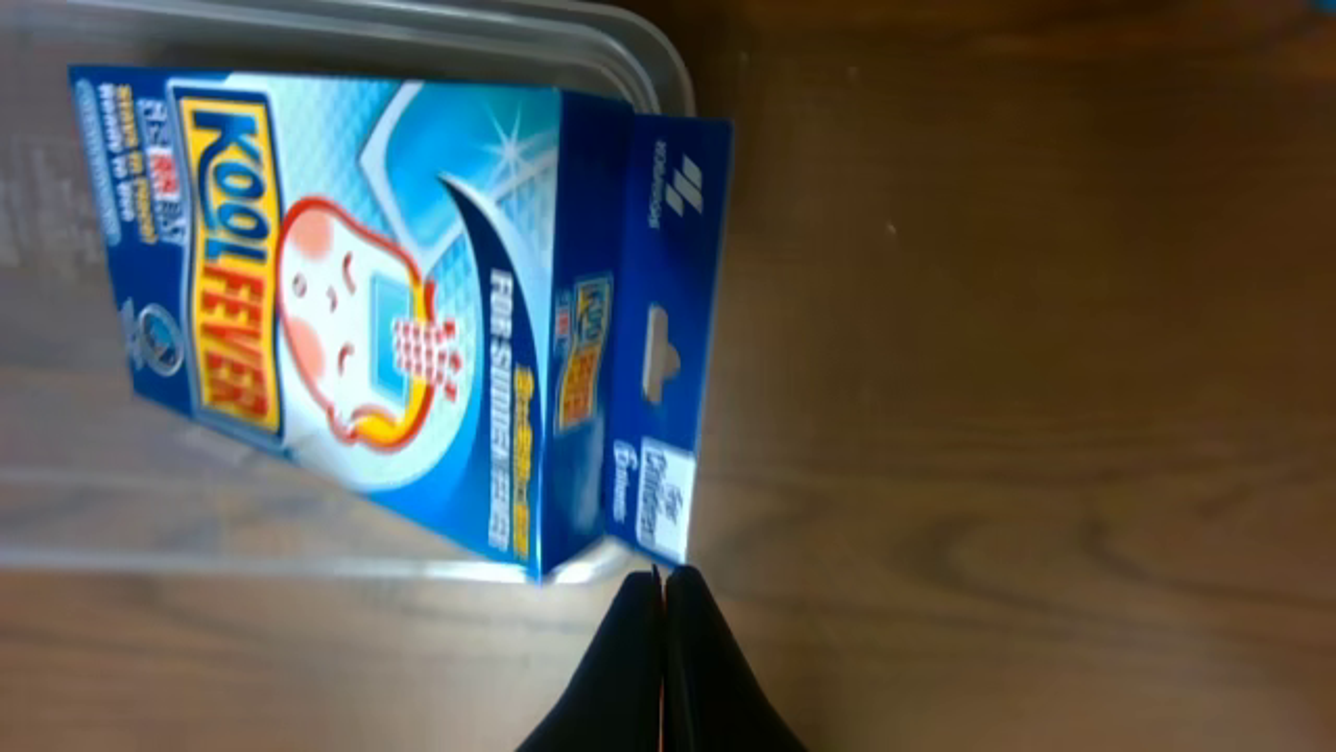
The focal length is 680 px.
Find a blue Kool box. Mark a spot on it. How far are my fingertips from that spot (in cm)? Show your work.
Where the fingertips would meet: pixel (660, 621), depth ≈ 9.5 cm
Blue Kool box: pixel (414, 251), depth ≈ 14.4 cm
Ahead = object depth - fingertip depth = 14.4 - 9.5 = 4.9 cm
Right of the fingertips ≈ -5.2 cm
Down from the fingertips ≈ -6.1 cm
Total distance = √(ahead² + right² + down²) = √(4.9² + (-5.2)² + (-6.1)²) = 9.4 cm
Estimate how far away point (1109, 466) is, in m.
0.289
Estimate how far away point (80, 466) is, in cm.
25.6
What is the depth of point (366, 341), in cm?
16.0
